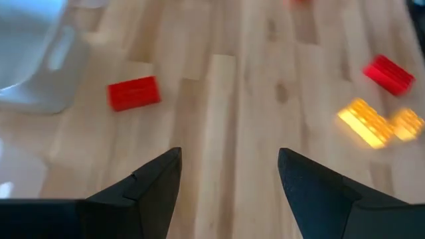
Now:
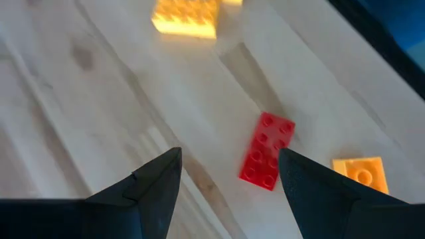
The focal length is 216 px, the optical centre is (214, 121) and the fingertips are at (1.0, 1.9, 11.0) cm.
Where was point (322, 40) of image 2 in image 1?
out of view
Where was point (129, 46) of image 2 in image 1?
[314, 110]
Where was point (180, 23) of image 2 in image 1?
[361, 124]
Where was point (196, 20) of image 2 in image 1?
[374, 132]
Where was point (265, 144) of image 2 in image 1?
out of view
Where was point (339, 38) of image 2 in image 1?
out of view
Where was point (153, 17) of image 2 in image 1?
[346, 108]
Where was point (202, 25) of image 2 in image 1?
[375, 136]
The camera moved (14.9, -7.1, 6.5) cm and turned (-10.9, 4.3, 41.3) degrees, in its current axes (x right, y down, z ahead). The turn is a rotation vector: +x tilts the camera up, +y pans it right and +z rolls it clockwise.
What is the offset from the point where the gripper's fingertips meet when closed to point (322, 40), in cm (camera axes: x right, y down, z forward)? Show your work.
Same point in image 1: out of view, so can't triangulate
Depth by eye ≈ 22.4 cm
Right of the camera ≈ 11.4 cm
Down from the camera ≈ -8.5 cm
From the fingertips = (right, down, depth) - fingertips = (11.4, -8.5, 22.4) - (1.0, 1.9, 11.0) = (10.4, -10.4, 11.4) cm
Is that point where the fingertips would close? no
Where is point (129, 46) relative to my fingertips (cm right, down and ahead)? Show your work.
Same point in image 1: (314, 110)
Lens distortion: small
With the camera's turn undone = (314, 110) rotated by (10.9, -4.3, -41.3) degrees = (254, 12)
Shift in x = 254 - 129 = 125 px
Pixels from centre = 254 - 214 = 40 px
Depth = (focal length × move right - pixels from centre × move ahead) / shift = (216 × 14.9 - 40 × 6.5) / 125 = (3218.4 - 260) / 125 = 2958.4 / 125 = 23.7 cm
Right of the camera = (x - centre x) × depth / focal length = (129 - 214) × 23.7 / 216 = -9.3 cm
Down from the camera = (y - centre y) × depth / focal length = (46 - 121) × 23.7 / 216 = -8.2 cm
From the fingertips = (right, down, depth) - fingertips = (-9.3, -8.2, 23.7) - (1.0, 1.9, 11.0) = (-10.3, -10.1, 12.7) cm
Is that point where the fingertips would close? no
